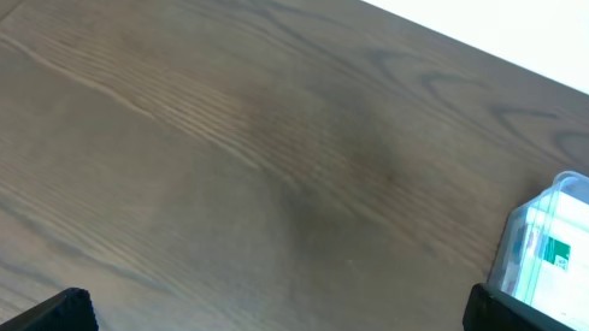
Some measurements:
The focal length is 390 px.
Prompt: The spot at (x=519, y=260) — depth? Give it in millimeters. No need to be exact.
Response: 444

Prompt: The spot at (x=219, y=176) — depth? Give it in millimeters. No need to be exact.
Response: 499

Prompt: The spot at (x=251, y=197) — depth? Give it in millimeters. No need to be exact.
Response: 493

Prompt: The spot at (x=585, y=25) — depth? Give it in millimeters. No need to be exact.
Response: 552

